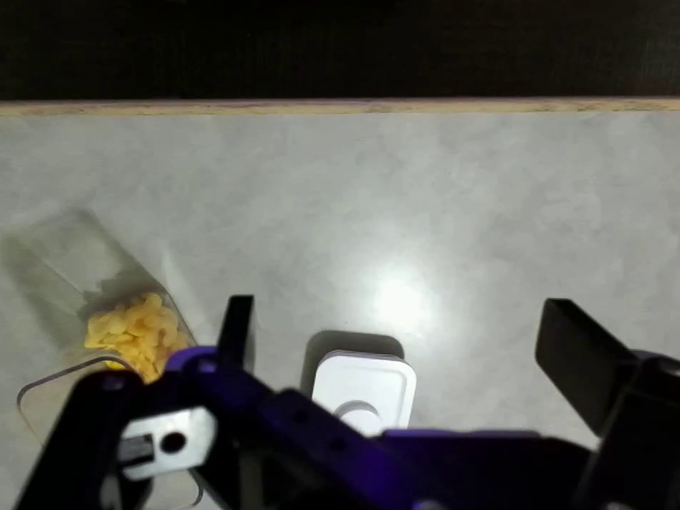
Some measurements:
Q1. Would you say point (x=615, y=224) is behind point (x=357, y=49), depth-wise, from the camera's view?
A1. nope

Q2. Please report the distance between the lens and the lid at pixel (x=378, y=379). In centimetres, please. Use a full sentence.
A2. The photo places the lid at pixel (x=378, y=379) at a depth of 55.1 centimeters.

Q3. Camera distance of the container at pixel (x=60, y=372) (centimetres)? Use a full sentence.
A3. The camera sees the container at pixel (x=60, y=372) at a depth of 53.1 centimeters.

Q4. Is it more than 70 centimeters from the camera to point (x=630, y=122)?
A4. nope

Q5. how far away is point (x=195, y=205) from the camera in this shot
In centimetres, please. Use a full sentence.
A5. Looking through the camera, point (x=195, y=205) is about 50.5 centimeters away.

Q6. am i right that point (x=529, y=58) is further from camera than point (x=544, y=267)
A6. yep

Q7. Estimate the camera's range to point (x=139, y=98). In centimetres, please. Use a full sentence.
A7. The range from the camera to point (x=139, y=98) is 123.0 centimeters.

